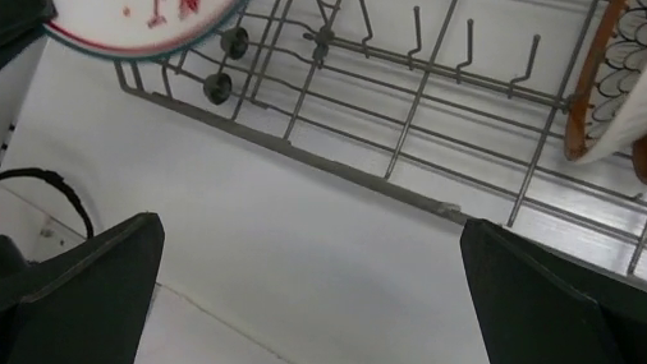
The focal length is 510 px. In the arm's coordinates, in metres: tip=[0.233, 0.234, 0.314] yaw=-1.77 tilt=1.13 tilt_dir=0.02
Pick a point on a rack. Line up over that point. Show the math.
Rack: pixel (403, 55)
Where the gripper would land: (467, 256)
Error right in the picture ≈ -0.043 m
Error up in the picture ≈ 0.189 m
Picture right, in the arm's axes = (cos(yaw), sin(yaw)) = (cos(-1.77), sin(-1.77)) = (-0.198, -0.980)
Picture up, in the arm's axes = (-sin(yaw), cos(yaw)) = (0.980, -0.198)
Move = error right × picture right + error up × picture up = -0.043 × (-0.198, -0.980) + 0.189 × (0.980, -0.198) = (0.194, 0.005) m
New position = tip + move = (0.233, 0.234) + (0.194, 0.005) = (0.427, 0.239) m
Length of the move = √(0.194² + 0.005²) = 0.194 m
Lined up before the move (within 0.02 m)? 0.194 ≥ 0.02, so no
